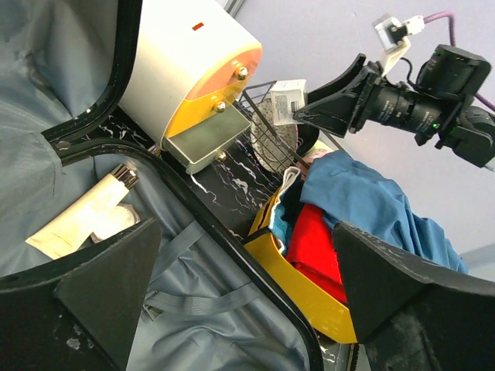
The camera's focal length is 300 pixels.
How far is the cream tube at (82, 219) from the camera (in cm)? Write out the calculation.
Real span: about 14.3 cm
Opposite edges: (43, 251), (136, 176)
Span in pixels = sqrt((136 - 43)^2 + (251 - 176)^2) = 119 px
Depth = focal length * real span / span in pixels = 300 * 14.3 / 119 = 36.1 cm
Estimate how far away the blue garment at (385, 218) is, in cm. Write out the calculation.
Real span: about 30.0 cm
Opposite edges: (308, 172), (466, 267)
Span in pixels = sqrt((466 - 308)^2 + (267 - 172)^2) = 184 px
Depth = focal length * real span / span in pixels = 300 * 30.0 / 184 = 48.9 cm
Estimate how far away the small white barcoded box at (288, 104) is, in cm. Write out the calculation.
Real span: about 6.5 cm
Opposite edges: (287, 81), (290, 124)
Span in pixels = sqrt((290 - 287)^2 + (124 - 81)^2) = 43 px
Depth = focal length * real span / span in pixels = 300 * 6.5 / 43 = 45.3 cm
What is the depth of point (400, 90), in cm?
42.8
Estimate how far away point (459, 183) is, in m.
0.805
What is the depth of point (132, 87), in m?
0.450
